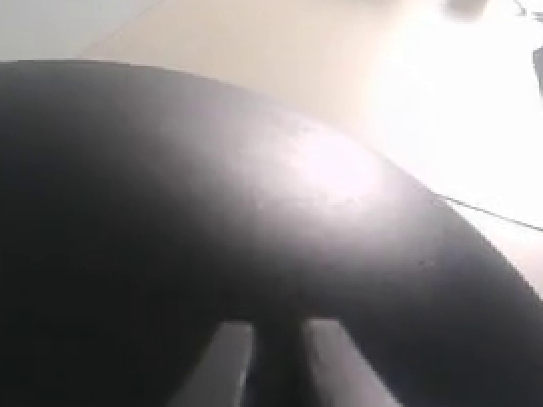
Q1. What is the distance between the camera and the spot at pixel column 511, row 67 (inches)?
A1. Along the camera's viewing axis, the spot at pixel column 511, row 67 is 47.3 inches out.

Q2. Depth to the spot at pixel column 415, row 85, please. Report lengths in inches.
A2. Measured from the camera, the spot at pixel column 415, row 85 is 44.4 inches away.

Q3. How far away from the viewer does the spot at pixel column 469, row 159 sit (inches)?
A3. The z-distance from the camera to the spot at pixel column 469, row 159 is 39.3 inches.

Q4. If you stretched a string from the spot at pixel column 511, row 67 straight to the spot at pixel column 365, row 373, how long would it be (inches)?
A4. Straight-line distance, the spot at pixel column 511, row 67 to the spot at pixel column 365, row 373: 45.4 inches.

Q5. Next: the spot at pixel column 161, row 49 or the spot at pixel column 365, row 373, which is closer to the camera?
A5. Comparing how far the spot at pixel column 161, row 49 and the spot at pixel column 365, row 373 are from the camera, the nearer is the spot at pixel column 365, row 373.

Q6. What's the camera depth reading for the spot at pixel column 359, row 401 (inches)?
A6. Looking through the camera, the spot at pixel column 359, row 401 is about 3.7 inches away.

